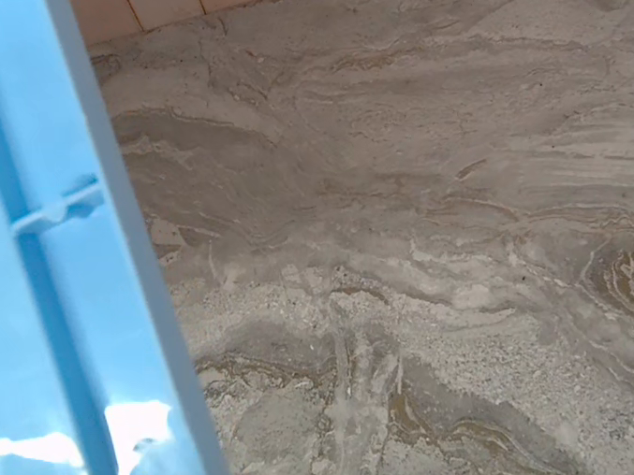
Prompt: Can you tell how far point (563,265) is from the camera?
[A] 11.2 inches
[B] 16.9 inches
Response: B

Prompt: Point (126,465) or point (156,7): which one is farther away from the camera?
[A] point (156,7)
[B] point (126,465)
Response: A

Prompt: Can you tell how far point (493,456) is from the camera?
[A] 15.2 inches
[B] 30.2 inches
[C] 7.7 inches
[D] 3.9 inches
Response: A

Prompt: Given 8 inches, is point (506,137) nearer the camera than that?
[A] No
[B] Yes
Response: A

